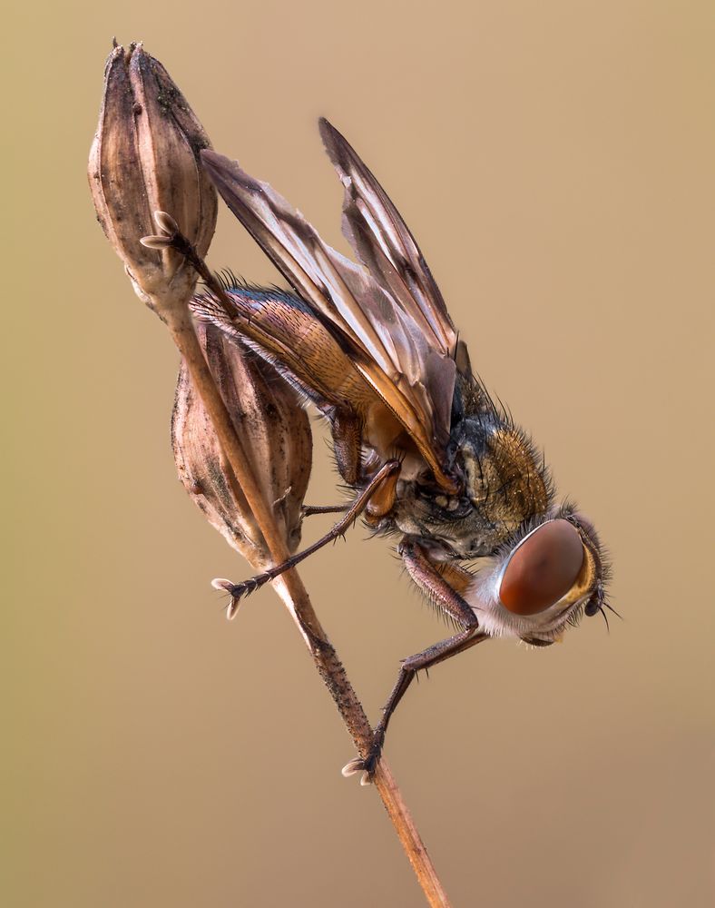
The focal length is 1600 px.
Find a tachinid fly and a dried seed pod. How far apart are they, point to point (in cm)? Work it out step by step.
Tachinid fly: at (406, 419), depth ≈ 2.8 cm
Dried seed pod: at (150, 172), depth ≈ 2.4 cm
Offset in the image plane ≈ 0.5 cm
Depth offset = 2.8 - 2.4 = 0.4 cm
Total distance = sqrt(offset in the image plane^2 + depth offset^2) = sqrt(0.5^2 + 0.4^2) = 0.6 cm
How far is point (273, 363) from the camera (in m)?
0.03
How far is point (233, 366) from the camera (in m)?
0.03
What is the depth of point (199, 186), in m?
0.03
